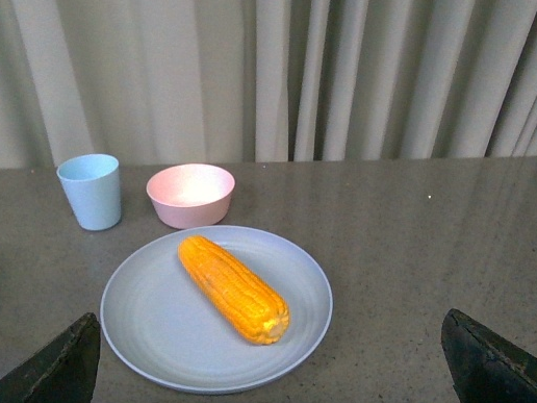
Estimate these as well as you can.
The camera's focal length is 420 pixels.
The sideways and vertical offset from the gripper's axis to the plate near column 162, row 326 is 7.9 cm to the left and 21.3 cm down.
Measured from the fingertips, the corn is 28.2 cm away.
Looking through the camera, the plate is about 40.3 cm away.
